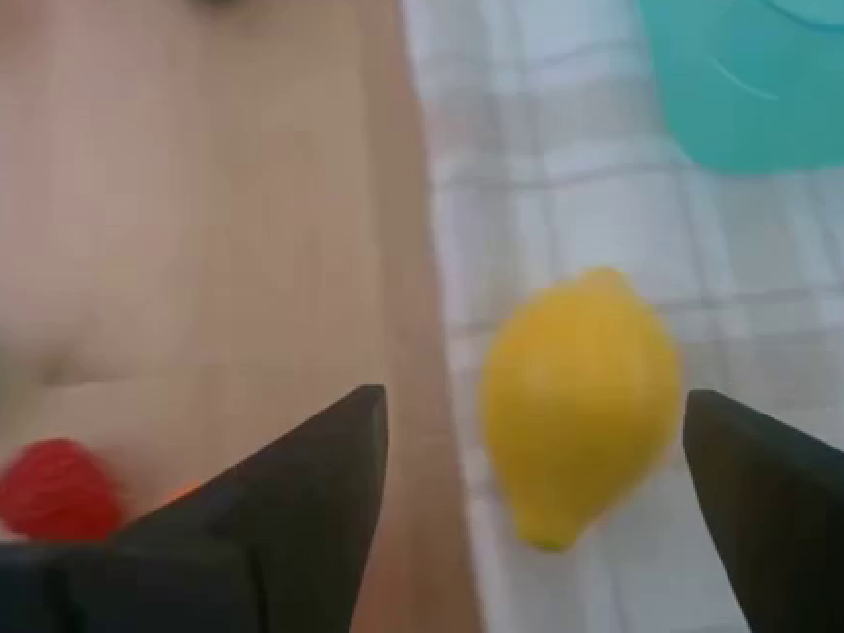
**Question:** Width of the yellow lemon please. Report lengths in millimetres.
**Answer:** Approximately 45 mm.

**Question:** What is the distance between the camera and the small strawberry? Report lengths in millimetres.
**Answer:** Close to 144 mm.

